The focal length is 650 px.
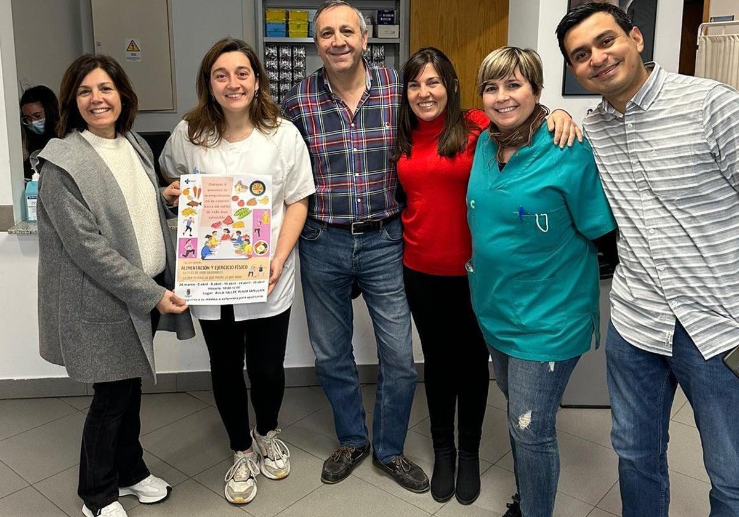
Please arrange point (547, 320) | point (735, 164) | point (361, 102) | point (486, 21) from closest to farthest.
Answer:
point (735, 164) < point (547, 320) < point (361, 102) < point (486, 21)

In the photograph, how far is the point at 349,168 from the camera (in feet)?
6.88

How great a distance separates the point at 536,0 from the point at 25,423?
2.85 metres

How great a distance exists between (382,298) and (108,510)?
1119 millimetres

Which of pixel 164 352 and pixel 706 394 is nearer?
pixel 706 394

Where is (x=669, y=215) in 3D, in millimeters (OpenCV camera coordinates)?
(690, -100, 1490)

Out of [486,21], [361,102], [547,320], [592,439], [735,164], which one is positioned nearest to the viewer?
[735,164]

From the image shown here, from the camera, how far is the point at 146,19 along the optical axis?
5.21 m

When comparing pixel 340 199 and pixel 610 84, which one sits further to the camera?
pixel 340 199

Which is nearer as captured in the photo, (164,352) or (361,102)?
(361,102)

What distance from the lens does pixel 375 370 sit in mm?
3178

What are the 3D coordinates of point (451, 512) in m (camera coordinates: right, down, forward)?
(0.27, 0.86, 2.19)

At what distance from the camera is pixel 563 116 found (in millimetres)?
1709

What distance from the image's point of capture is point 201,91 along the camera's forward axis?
2.01 m

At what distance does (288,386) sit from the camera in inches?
124

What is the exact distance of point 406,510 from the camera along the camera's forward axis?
2203mm

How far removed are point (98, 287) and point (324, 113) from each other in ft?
2.87

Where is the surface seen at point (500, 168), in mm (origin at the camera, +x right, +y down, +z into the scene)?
(352, -243, 1746)

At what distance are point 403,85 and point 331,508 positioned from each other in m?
1.44

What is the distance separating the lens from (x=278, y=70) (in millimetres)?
4980

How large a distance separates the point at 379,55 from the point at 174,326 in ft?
11.2

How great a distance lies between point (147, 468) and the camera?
7.87 feet

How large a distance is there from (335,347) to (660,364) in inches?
43.3
